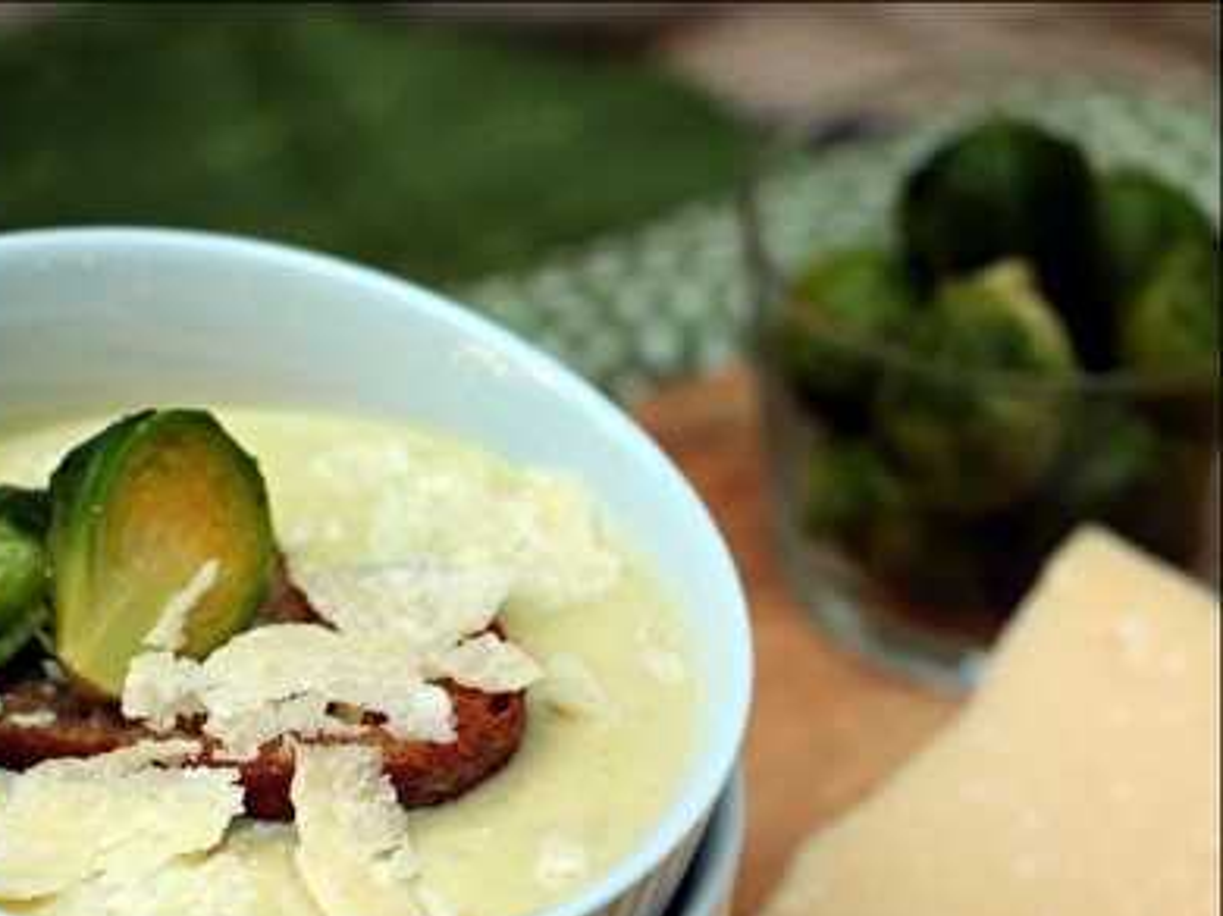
The parmesan shaving at 343,660 lies at a distance from the shaved cheese flake at 286,688 of about 1 cm.
The camera sees the shaved cheese flake at 286,688 at a depth of 50 cm.
In the real scene, the pale yellow soup at 318,516 and the green brussels sprout at 155,541 are separated by 5 cm, point to point.
The vector from the surface at 531,889 to the surface at 387,368 has a length of 11 cm.
The image puts the green brussels sprout at 155,541 at a depth of 50 cm.
